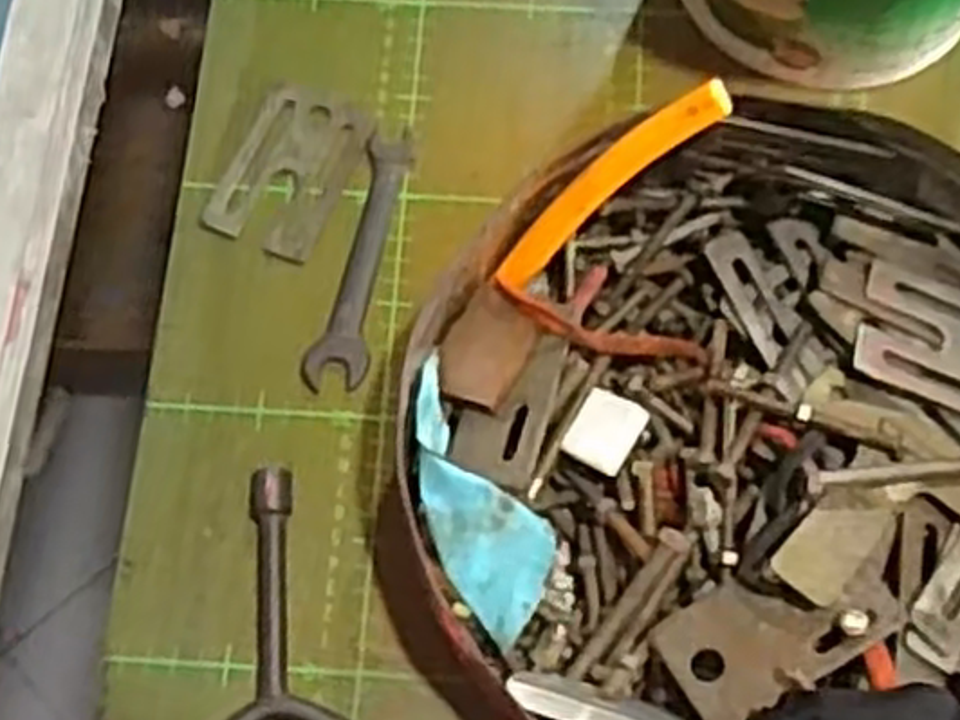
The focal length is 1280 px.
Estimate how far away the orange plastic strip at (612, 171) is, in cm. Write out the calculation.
Edge pixels: (493, 280), (724, 84)
True size across the view ≈ 11.8 cm
Apparent size = √((724 − 493)² + (280 − 84)²) = 303 px
Distance = focal length × true size / apparent size = 1280 × 11.8 / 303 = 49.8 cm
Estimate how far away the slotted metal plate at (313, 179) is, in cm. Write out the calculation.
Edge pixels: (344, 102), (265, 253)
True size across the view ≈ 7.5 cm
Apparent size = √((344 − 265)² + (253 − 102)²) = 170 px
Distance = focal length × true size / apparent size = 1280 × 7.5 / 170 = 56.5 cm
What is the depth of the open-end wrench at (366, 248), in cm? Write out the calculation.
Edge pixels: (396, 135), (317, 394)
True size across the view ≈ 11.6 cm
Apparent size = √((396 − 317)² + (394 − 135)²) = 271 px
Distance = focal length × true size / apparent size = 1280 × 11.6 / 271 = 54.8 cm
